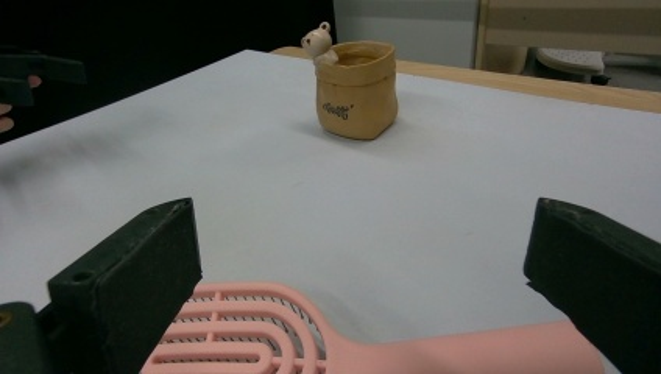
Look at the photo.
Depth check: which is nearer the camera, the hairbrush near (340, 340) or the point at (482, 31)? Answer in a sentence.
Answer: The hairbrush near (340, 340) is closest.
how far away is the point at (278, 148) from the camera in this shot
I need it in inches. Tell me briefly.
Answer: Close to 13.9 inches.
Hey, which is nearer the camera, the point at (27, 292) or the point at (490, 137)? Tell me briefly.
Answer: The point at (27, 292), I think.
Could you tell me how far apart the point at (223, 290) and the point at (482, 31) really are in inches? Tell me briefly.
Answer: 59.1 inches
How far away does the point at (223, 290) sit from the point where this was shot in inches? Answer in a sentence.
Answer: Its depth is about 6.8 inches.
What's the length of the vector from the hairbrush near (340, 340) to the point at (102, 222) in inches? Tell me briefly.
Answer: About 10.2 inches apart.
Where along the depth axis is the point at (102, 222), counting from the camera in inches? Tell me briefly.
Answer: Approximately 11.8 inches.
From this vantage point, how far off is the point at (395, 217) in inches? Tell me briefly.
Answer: Roughly 9.7 inches.
